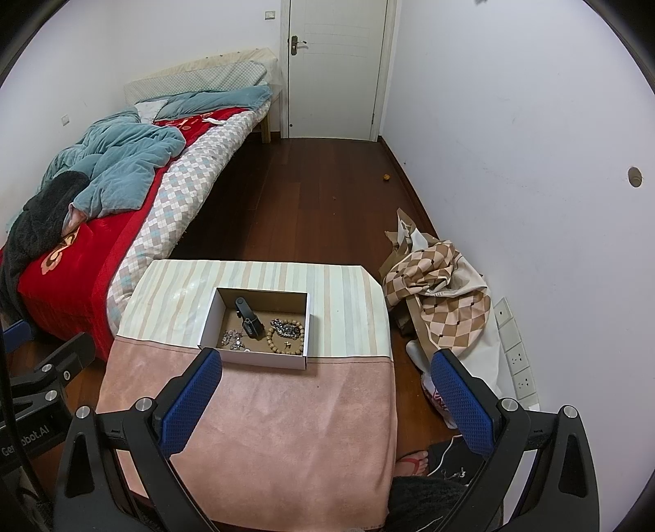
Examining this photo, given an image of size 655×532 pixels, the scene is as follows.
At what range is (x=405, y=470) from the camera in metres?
0.584

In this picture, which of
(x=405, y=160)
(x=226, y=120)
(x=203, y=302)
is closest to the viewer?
(x=203, y=302)

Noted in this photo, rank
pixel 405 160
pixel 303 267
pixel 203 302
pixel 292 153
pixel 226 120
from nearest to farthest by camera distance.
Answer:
1. pixel 203 302
2. pixel 303 267
3. pixel 226 120
4. pixel 405 160
5. pixel 292 153

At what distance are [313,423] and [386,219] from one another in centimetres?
124.9

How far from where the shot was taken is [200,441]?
1.037 feet

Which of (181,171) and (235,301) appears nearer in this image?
(235,301)

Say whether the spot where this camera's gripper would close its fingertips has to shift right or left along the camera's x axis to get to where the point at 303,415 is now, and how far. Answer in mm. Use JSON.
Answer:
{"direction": "left", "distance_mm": 38}

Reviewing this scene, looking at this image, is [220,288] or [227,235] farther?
[227,235]

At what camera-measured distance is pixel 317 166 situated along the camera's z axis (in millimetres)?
1755

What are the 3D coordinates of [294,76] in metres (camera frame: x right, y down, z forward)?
(-0.265, -1.719, 1.632)

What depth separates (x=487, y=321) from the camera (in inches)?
28.82

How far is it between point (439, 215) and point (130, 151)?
150.4 cm

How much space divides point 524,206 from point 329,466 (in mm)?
839

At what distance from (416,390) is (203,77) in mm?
2573

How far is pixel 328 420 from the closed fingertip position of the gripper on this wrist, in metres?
0.305

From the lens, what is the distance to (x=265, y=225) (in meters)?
1.309

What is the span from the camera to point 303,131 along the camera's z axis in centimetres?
209.5

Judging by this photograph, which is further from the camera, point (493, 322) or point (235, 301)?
point (493, 322)

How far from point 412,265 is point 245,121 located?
1.248 m

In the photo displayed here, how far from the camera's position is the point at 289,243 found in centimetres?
123.6

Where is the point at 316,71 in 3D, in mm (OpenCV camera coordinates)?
(-83, -1754, 1604)

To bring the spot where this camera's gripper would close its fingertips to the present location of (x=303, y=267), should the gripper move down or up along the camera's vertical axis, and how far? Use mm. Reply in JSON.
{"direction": "up", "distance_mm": 59}

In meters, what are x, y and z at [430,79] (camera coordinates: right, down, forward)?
(0.590, -1.128, 1.007)

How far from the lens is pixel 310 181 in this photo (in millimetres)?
1614

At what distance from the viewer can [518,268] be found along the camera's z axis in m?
0.630

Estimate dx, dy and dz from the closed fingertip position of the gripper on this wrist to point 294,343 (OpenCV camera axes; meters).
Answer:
(-0.057, 0.083, 0.316)

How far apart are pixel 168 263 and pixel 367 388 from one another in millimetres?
538
